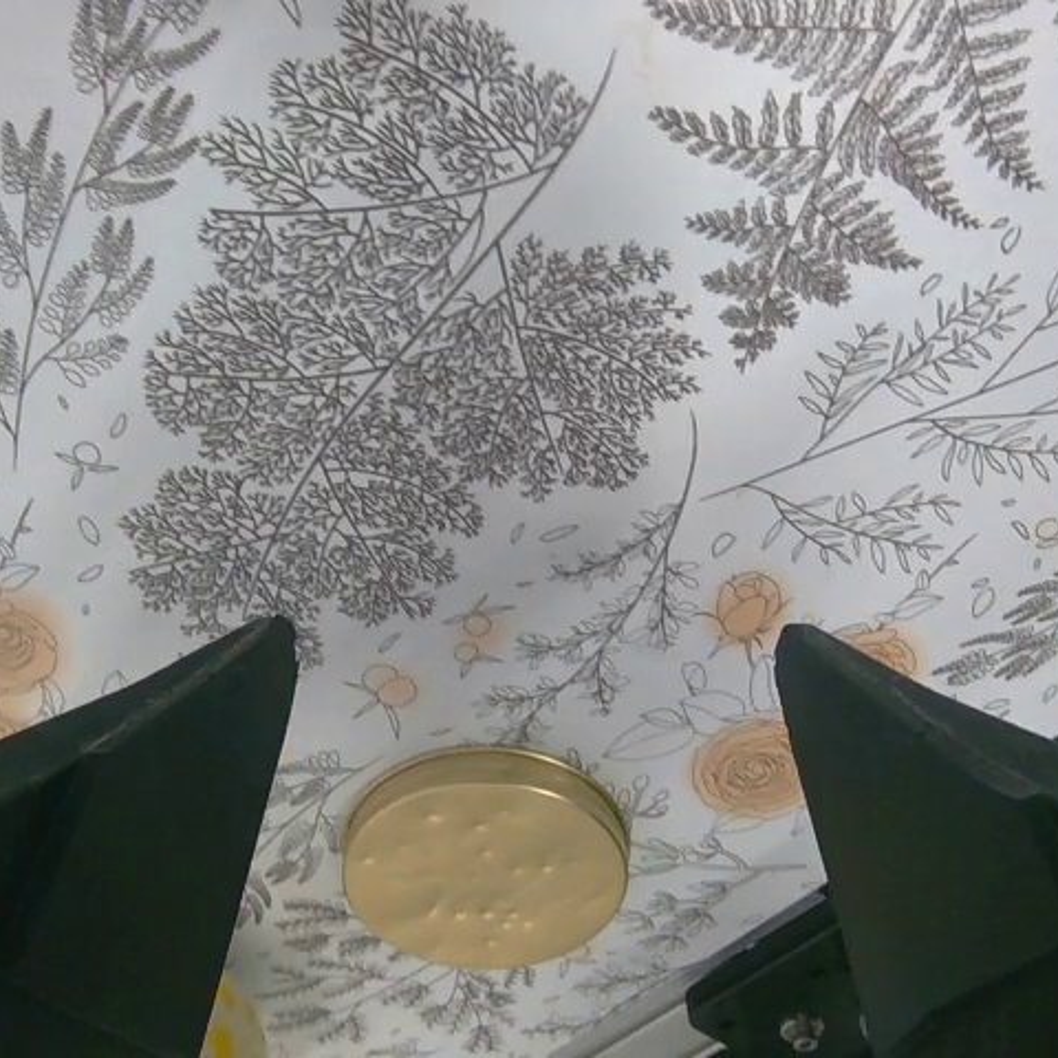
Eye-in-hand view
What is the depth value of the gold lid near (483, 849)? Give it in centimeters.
24.1 centimeters from the camera.
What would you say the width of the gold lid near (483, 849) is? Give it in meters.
I'd put it at 0.079 meters.
